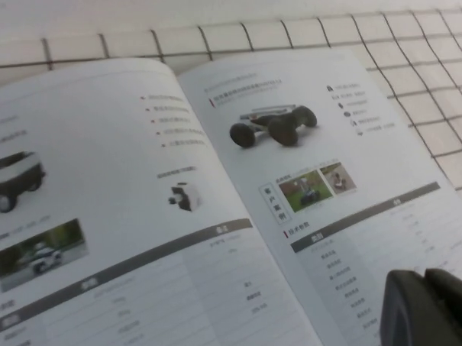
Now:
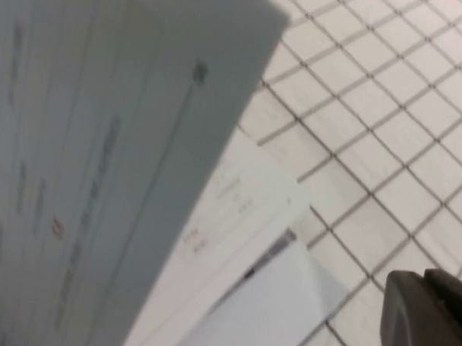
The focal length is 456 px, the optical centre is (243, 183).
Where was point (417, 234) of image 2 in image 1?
out of view
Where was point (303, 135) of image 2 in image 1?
out of view
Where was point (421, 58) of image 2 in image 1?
out of view
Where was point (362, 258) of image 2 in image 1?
out of view
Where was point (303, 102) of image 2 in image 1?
out of view
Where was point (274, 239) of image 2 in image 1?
out of view
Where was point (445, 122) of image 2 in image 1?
out of view
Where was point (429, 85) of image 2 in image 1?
out of view
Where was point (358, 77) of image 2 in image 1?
out of view
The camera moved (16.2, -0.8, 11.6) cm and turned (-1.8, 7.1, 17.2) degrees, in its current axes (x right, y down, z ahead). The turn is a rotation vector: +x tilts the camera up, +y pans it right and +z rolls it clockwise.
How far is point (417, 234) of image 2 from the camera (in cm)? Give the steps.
Match in image 1: out of view, so can't triangulate
Depth by eye ≈ 35.2 cm
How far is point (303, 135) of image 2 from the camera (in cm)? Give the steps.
Match in image 1: out of view, so can't triangulate
Depth by eye ≈ 38.0 cm
